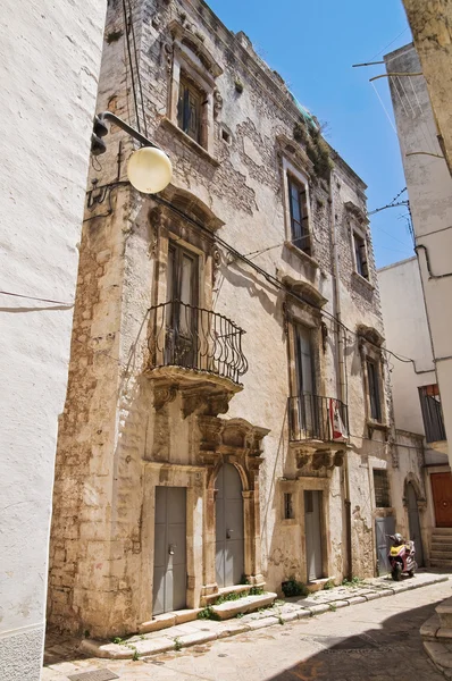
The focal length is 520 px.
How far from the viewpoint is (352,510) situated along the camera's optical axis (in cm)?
1237

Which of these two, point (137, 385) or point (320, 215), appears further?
point (320, 215)

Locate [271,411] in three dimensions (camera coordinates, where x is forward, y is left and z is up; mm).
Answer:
(10352, -915, -1412)

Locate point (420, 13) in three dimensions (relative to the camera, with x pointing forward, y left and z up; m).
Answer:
(3.29, -1.23, 2.07)

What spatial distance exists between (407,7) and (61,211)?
2527 millimetres

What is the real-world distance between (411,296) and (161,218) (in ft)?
49.0

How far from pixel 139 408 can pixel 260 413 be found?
129 inches

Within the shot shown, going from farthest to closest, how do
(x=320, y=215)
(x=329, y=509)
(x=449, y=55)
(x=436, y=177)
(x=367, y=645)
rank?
(x=320, y=215) > (x=329, y=509) > (x=436, y=177) > (x=367, y=645) > (x=449, y=55)

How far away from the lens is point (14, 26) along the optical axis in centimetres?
299

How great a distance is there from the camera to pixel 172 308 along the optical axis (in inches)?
330

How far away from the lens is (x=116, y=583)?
21.2ft

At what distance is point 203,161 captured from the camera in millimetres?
9758

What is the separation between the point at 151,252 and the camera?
26.5 feet

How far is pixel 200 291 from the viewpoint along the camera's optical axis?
8938mm

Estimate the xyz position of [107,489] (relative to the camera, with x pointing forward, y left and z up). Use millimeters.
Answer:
(6699, 1528, -1922)

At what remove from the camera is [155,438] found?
7469 mm

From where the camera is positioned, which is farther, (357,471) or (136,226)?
(357,471)

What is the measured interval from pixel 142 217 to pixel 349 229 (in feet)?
31.1

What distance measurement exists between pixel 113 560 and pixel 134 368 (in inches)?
98.6

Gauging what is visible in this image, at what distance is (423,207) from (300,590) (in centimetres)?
747

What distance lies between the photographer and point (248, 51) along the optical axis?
40.3ft

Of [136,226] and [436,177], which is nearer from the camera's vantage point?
[136,226]

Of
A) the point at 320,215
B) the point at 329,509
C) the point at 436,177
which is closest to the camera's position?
the point at 436,177
